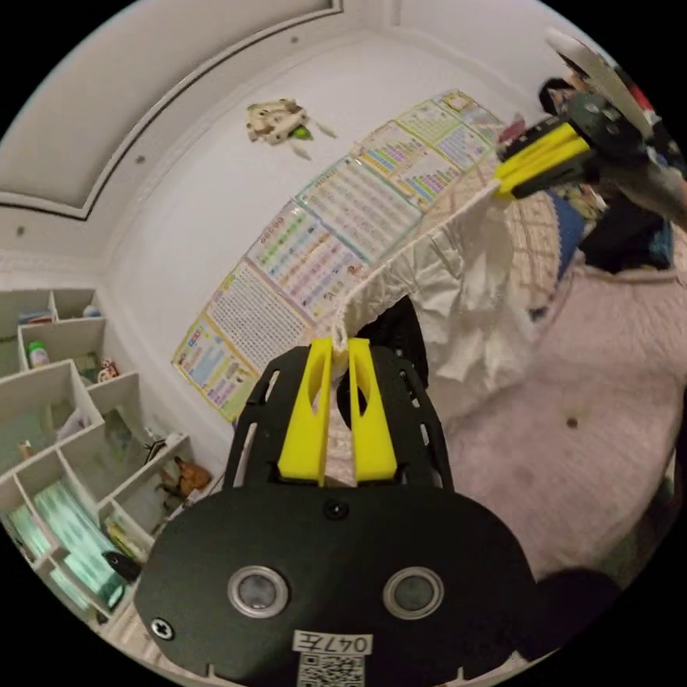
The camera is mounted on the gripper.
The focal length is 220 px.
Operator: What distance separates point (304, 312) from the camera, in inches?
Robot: Looks like 49.6 in.
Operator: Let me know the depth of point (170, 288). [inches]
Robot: 49.3 in from the camera.
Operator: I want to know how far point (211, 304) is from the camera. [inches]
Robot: Point (211, 304) sits about 50.1 in away.
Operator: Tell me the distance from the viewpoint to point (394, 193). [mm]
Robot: 1114 mm.
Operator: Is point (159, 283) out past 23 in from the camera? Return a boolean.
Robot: True
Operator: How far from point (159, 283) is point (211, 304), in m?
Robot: Straight line: 0.531 m.
